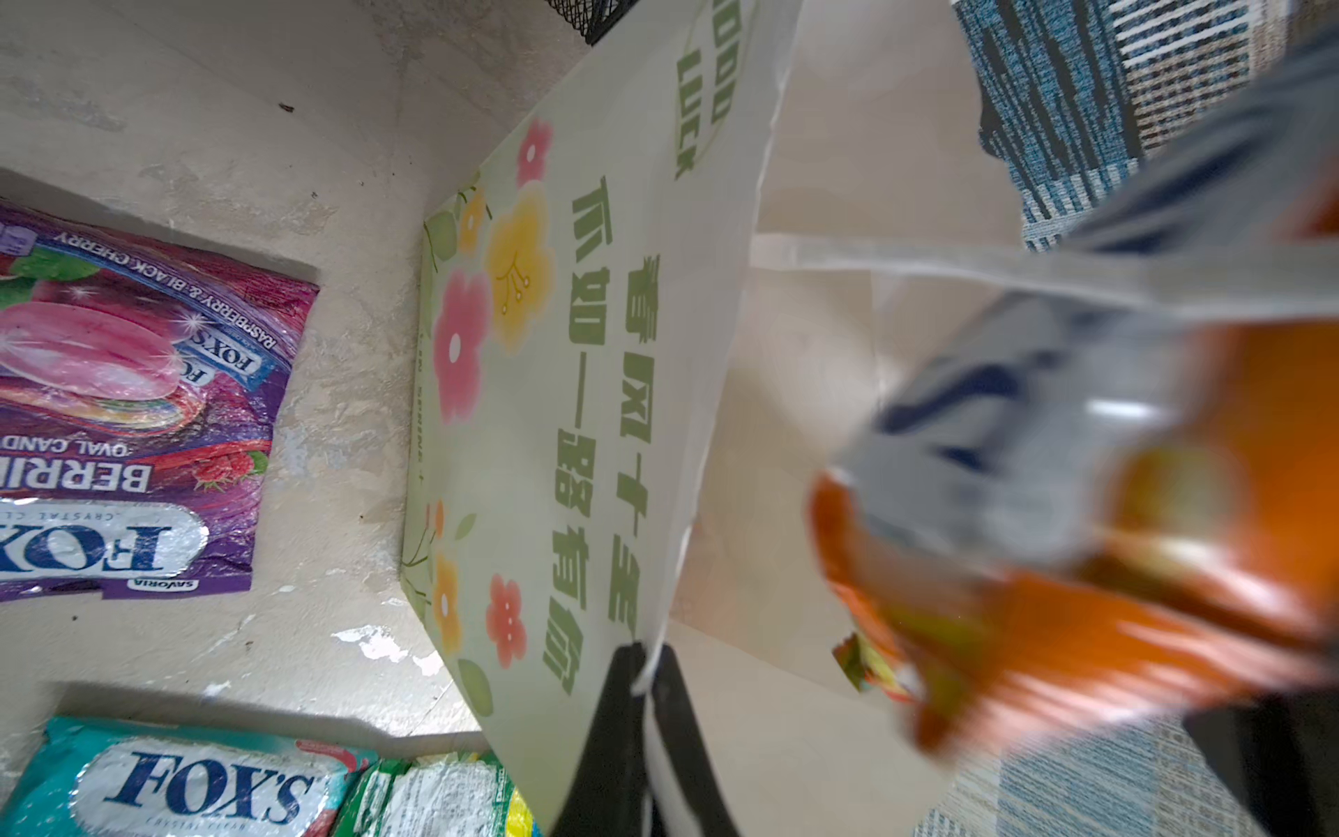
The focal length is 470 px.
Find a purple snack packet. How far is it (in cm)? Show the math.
Pixel: (150, 335)
Edge pixels: (158, 241), (158, 596)
Apparent span = 596 - 241 = 355 px
Actual span ≈ 15.2 cm
Depth = focal length × actual span / apparent span = 470 × 15.2 / 355 = 20.1 cm
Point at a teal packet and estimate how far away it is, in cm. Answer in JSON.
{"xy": [114, 777], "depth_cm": 20.2}
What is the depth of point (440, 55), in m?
0.30
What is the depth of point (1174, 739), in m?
0.56
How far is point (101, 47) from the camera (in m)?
0.21
